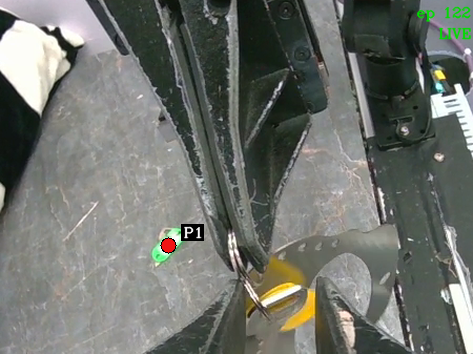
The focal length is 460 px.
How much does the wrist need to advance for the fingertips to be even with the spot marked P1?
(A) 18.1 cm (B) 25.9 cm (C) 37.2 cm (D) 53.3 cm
B
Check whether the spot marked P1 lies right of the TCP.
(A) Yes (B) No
B
